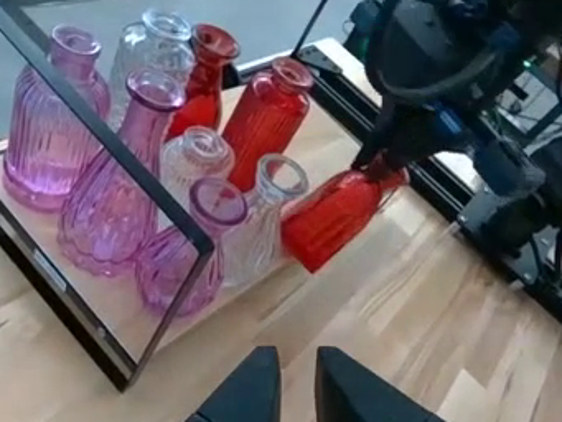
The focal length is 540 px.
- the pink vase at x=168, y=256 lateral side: Left.
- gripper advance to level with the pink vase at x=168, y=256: 227 millimeters.
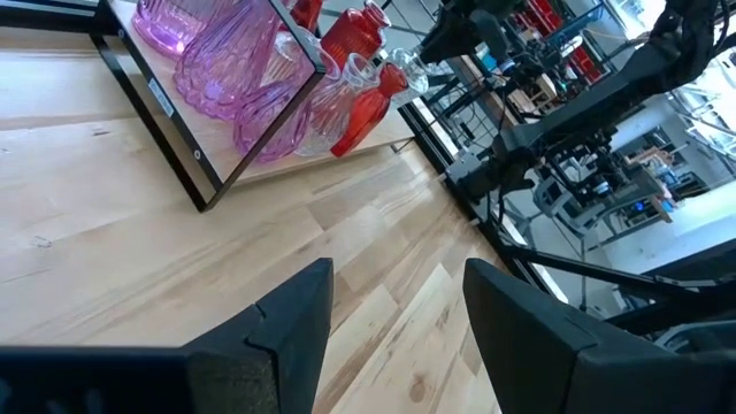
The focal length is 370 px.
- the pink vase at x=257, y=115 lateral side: Left.
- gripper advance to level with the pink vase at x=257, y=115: 212 millimeters.
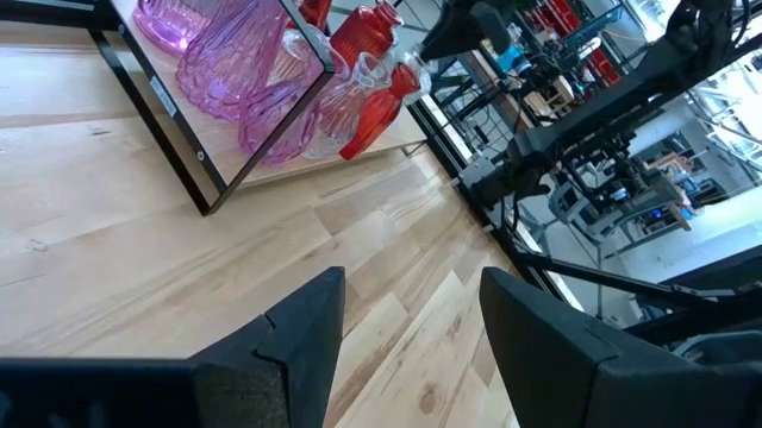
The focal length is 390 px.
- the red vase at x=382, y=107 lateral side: Left.
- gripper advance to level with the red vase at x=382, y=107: 322 millimeters.
